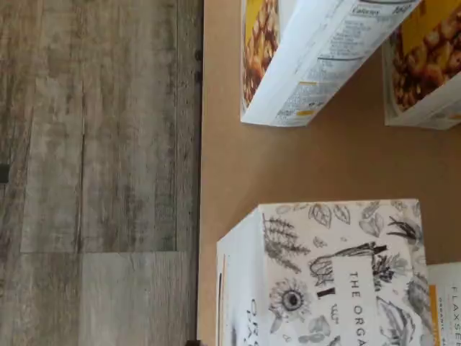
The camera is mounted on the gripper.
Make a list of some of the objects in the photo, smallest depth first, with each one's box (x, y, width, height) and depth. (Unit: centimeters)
1. white floral box: [216, 200, 218, 146]; 15.8 cm
2. white flaxseed box: [241, 0, 178, 126]; 24.7 cm
3. white flaxseed box: [382, 0, 79, 130]; 32.1 cm

